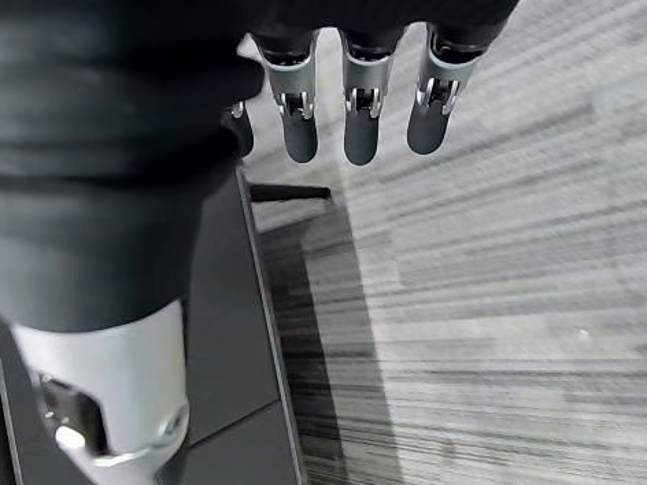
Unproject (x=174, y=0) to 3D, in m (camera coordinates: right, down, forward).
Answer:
(-0.018, -0.029, 0.052)

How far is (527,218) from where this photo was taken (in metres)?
0.60

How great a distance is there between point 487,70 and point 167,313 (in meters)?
0.66

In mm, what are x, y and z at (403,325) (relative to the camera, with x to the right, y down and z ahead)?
(140, 144, 745)

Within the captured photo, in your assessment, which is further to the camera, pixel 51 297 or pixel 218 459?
pixel 218 459

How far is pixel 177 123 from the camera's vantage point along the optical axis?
6.1cm

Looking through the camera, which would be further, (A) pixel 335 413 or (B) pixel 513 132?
(A) pixel 335 413

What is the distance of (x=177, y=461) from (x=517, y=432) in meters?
0.68

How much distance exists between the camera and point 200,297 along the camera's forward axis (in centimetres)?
56.3

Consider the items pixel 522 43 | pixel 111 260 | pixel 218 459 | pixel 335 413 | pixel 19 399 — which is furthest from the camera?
pixel 335 413

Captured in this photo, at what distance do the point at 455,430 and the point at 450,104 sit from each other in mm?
675

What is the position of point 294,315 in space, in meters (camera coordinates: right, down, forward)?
(-0.062, 0.156, 0.909)

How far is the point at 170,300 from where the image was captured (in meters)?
0.07

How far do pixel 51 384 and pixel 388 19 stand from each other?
93mm

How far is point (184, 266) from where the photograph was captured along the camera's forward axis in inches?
2.94

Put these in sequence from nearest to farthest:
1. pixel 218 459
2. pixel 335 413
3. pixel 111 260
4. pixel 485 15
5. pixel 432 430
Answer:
pixel 111 260, pixel 485 15, pixel 218 459, pixel 432 430, pixel 335 413

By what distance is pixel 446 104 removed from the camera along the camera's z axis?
15.6cm

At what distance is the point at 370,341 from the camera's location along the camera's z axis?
0.79 meters

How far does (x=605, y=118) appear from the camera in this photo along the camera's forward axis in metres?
0.54

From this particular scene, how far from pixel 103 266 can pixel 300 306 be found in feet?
2.76

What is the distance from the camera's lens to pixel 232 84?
0.221 feet

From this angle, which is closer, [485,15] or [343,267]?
[485,15]

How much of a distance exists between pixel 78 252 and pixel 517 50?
668 mm
